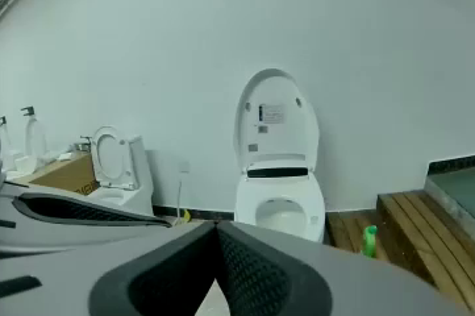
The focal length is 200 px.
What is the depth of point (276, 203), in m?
0.933
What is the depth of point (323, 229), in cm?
65.6
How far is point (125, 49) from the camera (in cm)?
123.8
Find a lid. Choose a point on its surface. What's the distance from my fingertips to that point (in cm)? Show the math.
Where the fingertips would meet: pixel (207, 224), depth ~ 10.7 cm
Lid: pixel (278, 128), depth ~ 101.2 cm
Forward = object depth - fingertip depth = 101.2 - 10.7 = 90.5 cm
Right of the fingertips ~ 31.3 cm
Down from the fingertips ~ -6.7 cm
Straight-line distance = sqrt(forward**2 + right**2 + down**2) = sqrt(90.5**2 + 31.3**2 + (-6.7)**2) = 96.0 cm
